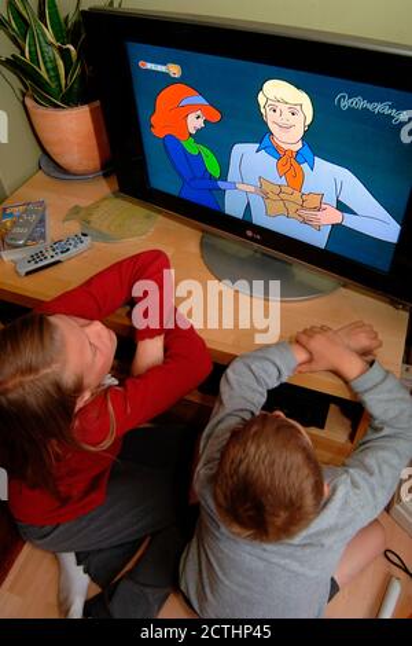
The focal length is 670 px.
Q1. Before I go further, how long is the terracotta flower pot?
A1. 0.23m or so.

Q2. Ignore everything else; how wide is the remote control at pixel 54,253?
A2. 0.04m or so.

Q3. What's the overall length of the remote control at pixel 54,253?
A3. Looks like 0.17m.

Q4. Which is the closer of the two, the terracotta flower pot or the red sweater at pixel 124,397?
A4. The red sweater, by the look of it.

